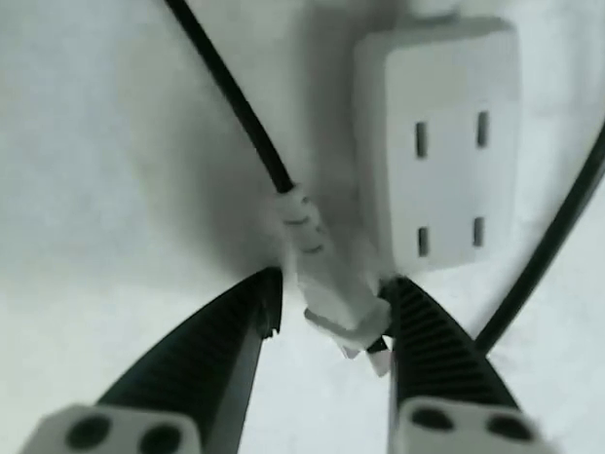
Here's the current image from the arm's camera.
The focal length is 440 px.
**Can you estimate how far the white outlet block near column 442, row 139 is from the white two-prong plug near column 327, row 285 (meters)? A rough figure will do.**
About 0.05 m apart.

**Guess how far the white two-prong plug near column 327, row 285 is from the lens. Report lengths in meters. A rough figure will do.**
It's 0.11 m away.

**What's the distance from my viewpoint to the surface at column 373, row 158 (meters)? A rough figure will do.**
Looks like 0.10 m.

